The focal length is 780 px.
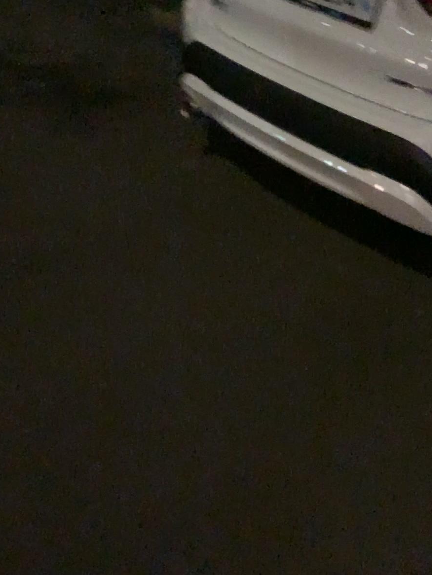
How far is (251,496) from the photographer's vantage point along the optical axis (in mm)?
1732

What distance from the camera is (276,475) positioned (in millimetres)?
1791

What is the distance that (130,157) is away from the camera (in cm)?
316

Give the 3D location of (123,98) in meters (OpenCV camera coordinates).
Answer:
(-0.44, -0.90, 3.70)

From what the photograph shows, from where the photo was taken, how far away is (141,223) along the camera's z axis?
271 cm

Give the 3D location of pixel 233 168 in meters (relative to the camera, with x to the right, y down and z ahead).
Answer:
(0.07, -0.49, 3.18)

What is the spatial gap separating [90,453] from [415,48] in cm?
136

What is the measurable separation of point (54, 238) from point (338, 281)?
0.93 meters

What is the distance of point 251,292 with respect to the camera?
2.41 metres

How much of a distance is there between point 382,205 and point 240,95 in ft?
2.33

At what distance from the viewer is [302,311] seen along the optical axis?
2.36 meters

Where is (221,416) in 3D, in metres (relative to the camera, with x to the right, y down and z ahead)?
(0.02, 0.32, 1.94)

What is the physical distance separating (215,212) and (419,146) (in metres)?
0.93

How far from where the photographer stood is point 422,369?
217cm

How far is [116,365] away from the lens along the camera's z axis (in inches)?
81.4

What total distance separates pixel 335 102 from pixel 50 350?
3.59 ft

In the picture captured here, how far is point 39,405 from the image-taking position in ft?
6.28
